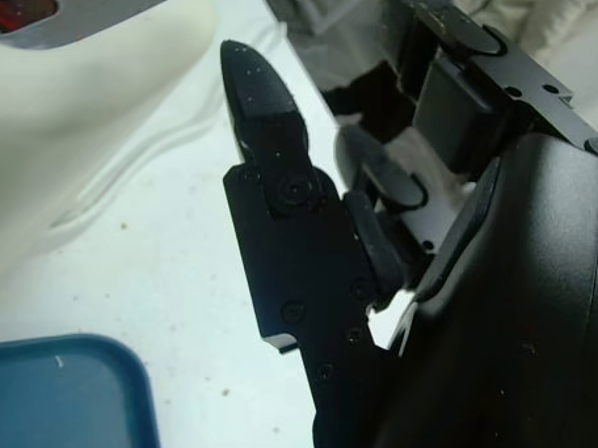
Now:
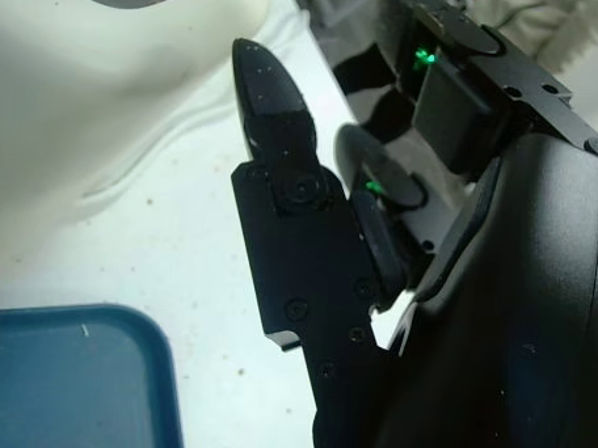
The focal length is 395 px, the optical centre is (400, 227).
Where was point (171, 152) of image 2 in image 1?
[145, 175]
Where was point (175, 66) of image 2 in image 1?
[103, 100]
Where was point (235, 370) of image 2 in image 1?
[219, 390]
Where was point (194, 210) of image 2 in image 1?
[171, 231]
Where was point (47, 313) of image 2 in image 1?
[19, 347]
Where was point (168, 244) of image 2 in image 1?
[144, 268]
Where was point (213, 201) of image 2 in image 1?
[191, 221]
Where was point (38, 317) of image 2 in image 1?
[10, 352]
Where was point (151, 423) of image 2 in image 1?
out of view
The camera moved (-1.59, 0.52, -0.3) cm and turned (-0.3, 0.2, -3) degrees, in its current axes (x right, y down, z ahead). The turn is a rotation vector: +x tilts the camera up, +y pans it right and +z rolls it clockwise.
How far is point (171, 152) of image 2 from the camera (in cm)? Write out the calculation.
Match in image 1: (145, 175)
Lens distortion: small
Without the rotation = (145, 175) rotated by (0.3, -0.2, 3) degrees = (146, 159)
Disparity in x = 146 - 171 = -25 px
Pixels from centre = 146 - 400 = -254 px
Depth = (focal length · move right - pixels from centre · move ahead) / disparity = (395 · (-1.59) - (-254) · (-0.3)) / (-25) = (-628.05 - 76.2) / (-25) = -704.25 / (-25) = 28.2 cm
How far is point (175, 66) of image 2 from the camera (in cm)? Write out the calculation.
Match in image 1: (103, 100)
Lens distortion: small
Without the rotation = (103, 100) rotated by (0.3, -0.2, 3) degrees = (107, 82)
Disparity in x = 107 - 175 = -68 px
Pixels from centre = 107 - 400 = -293 px
Depth = (focal length · move right - pixels from centre · move ahead) / disparity = (395 · (-1.59) - (-293) · (-0.3)) / (-68) = (-628.05 - 87.9) / (-68) = -715.95 / (-68) = 10.5 cm
